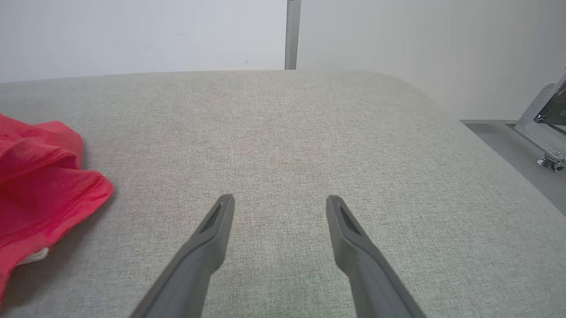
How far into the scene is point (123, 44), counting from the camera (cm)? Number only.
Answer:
53.2
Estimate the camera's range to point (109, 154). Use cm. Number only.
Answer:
21.5
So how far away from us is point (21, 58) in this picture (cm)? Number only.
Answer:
50.7
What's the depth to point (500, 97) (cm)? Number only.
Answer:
77.4
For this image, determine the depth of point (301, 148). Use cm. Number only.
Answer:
24.3
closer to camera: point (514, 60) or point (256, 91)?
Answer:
point (256, 91)
